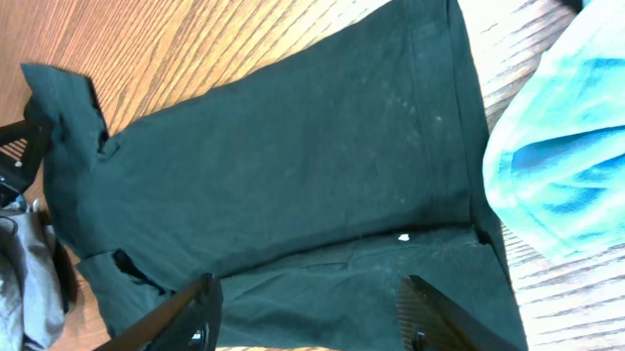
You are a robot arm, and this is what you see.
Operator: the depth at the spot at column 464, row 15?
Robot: Roughly 17.5 cm.
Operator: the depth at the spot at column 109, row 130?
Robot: Roughly 35.3 cm.
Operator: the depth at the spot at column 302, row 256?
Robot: Roughly 27.4 cm.
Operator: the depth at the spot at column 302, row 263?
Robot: Roughly 27.1 cm.
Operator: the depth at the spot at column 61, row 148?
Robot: Roughly 40.3 cm.
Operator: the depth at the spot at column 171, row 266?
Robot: Roughly 37.5 cm.
